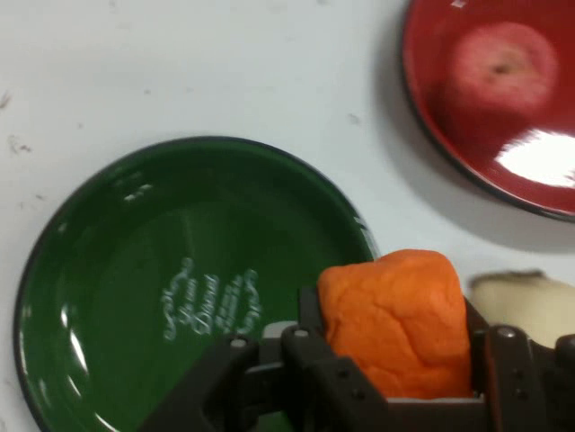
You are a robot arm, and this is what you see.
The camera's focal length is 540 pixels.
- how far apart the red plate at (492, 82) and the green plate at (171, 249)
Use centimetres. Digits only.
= 23.0
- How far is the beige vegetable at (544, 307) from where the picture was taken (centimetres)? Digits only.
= 29.5
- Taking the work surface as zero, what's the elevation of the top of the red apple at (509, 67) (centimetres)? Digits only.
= 6.2
